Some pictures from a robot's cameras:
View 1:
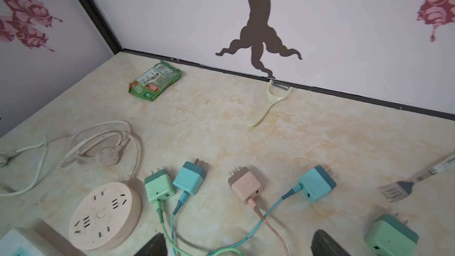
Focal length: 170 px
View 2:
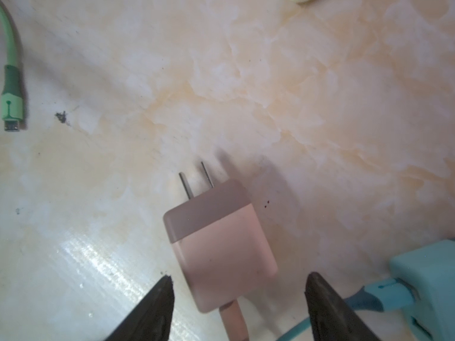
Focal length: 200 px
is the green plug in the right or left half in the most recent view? left
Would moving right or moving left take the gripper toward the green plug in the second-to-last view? right
